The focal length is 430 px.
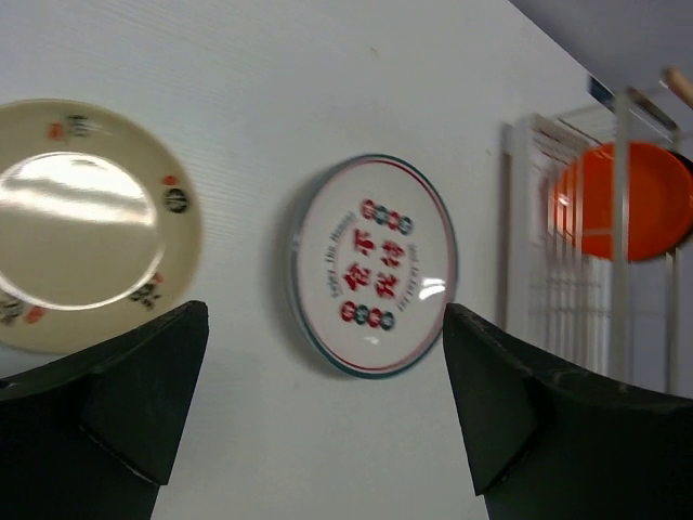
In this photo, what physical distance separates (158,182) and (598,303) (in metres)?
0.667

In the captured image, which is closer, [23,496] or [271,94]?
[23,496]

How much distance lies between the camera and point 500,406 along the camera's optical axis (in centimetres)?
9.4

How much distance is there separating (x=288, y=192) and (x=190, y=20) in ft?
0.478

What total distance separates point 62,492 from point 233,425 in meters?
0.270

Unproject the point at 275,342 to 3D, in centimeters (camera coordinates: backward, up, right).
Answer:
(-35.2, -6.5, -5.2)

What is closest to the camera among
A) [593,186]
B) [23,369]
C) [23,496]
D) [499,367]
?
[23,496]

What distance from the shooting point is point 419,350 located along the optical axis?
0.410 metres

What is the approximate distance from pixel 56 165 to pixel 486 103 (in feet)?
1.551

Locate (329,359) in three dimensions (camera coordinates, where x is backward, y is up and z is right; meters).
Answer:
(-0.341, -0.076, -0.007)

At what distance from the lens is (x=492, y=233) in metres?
0.536

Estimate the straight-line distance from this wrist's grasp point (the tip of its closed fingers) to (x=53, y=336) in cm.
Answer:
19.7

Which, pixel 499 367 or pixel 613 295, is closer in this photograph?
pixel 499 367

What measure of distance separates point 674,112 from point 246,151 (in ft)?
1.683

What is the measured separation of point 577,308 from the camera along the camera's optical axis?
25.20 inches

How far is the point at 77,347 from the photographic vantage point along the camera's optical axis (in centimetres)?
25.9

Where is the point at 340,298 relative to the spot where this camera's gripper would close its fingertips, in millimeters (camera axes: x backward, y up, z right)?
(-222, -13, 7)

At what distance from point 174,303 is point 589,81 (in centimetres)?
75.8

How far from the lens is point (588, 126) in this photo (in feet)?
1.746

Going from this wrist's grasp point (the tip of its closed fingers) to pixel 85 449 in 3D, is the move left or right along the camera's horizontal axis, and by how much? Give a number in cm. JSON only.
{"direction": "left", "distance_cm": 4.3}

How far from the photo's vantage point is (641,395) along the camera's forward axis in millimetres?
68

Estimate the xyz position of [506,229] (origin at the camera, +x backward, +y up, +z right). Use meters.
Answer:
(-0.554, 0.046, 0.219)

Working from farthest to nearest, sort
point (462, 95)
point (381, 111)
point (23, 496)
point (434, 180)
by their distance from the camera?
point (462, 95)
point (434, 180)
point (381, 111)
point (23, 496)

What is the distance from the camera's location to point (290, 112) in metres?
0.361

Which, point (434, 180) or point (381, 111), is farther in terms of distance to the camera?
point (434, 180)

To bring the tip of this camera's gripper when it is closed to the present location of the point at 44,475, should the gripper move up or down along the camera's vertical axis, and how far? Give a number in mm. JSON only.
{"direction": "down", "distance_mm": 18}

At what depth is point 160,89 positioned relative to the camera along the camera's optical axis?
298mm
